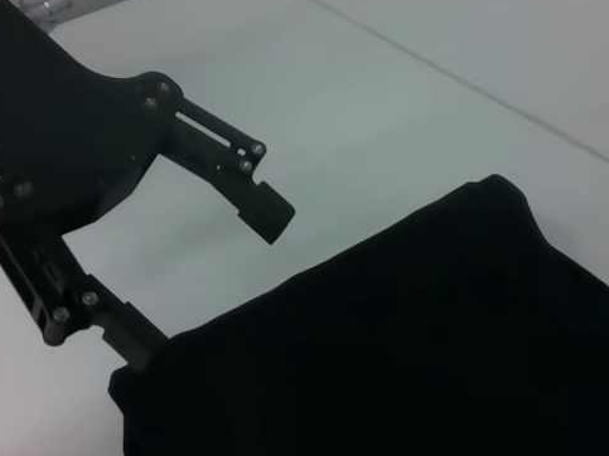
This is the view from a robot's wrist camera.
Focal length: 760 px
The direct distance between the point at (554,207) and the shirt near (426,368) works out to 137 millimeters.
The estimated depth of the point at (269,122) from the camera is 539 millimeters.
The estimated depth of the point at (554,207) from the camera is 432 millimeters.
